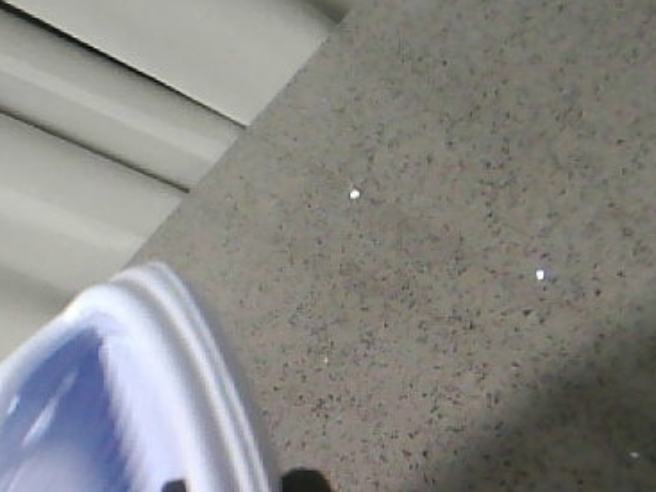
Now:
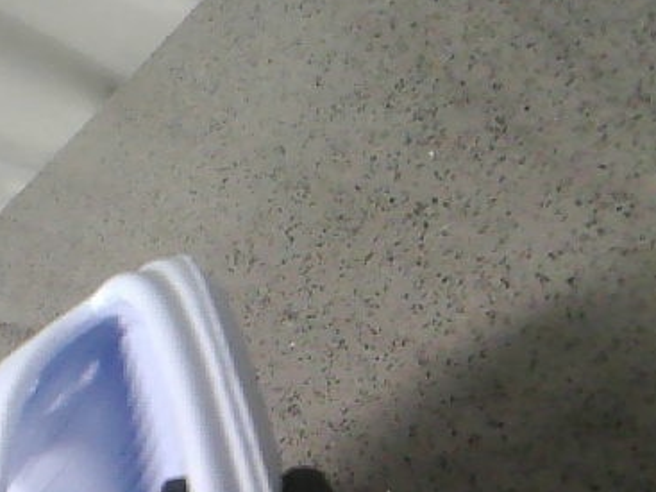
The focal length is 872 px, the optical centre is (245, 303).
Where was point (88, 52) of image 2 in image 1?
[56, 283]
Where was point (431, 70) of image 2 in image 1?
[318, 296]
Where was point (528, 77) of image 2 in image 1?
[382, 302]
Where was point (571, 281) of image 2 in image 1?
[421, 456]
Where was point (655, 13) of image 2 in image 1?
[456, 256]
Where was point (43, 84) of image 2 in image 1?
[18, 313]
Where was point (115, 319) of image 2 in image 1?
moved
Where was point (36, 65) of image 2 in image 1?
[12, 298]
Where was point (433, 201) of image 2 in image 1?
[326, 398]
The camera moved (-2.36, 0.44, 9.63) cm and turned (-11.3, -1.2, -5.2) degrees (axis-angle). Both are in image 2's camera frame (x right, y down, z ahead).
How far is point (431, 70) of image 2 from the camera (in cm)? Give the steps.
Match in image 1: (318, 296)
Lens distortion: small
Without the rotation = (318, 296) rotated by (11.3, 1.2, 5.2) degrees = (346, 129)
Parallax in x = 346 − 431 = -85 px
Pixels from centre = 346 − 245 = 101 px
Depth = (focal length × move right − pixels from centre × move ahead) / parallax = (872 × (-2.36) − 101 × 9.63) / (-85) = (-2057.92 − 972.63) / (-85) = -3030.55 / (-85) = 35.7 cm
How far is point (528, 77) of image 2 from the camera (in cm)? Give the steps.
Match in image 1: (382, 302)
Lens distortion: small
Without the rotation = (382, 302) rotated by (11.3, 1.2, 5.2) degrees = (411, 141)
Parallax in x = 411 − 528 = -117 px
Pixels from centre = 411 − 245 = 166 px
Depth = (focal length × move right − pixels from centre × move ahead) / parallax = (872 × (-2.36) − 166 × 9.63) / (-117) = (-2057.92 − 1598.58) / (-117) = -3656.5 / (-117) = 31.3 cm
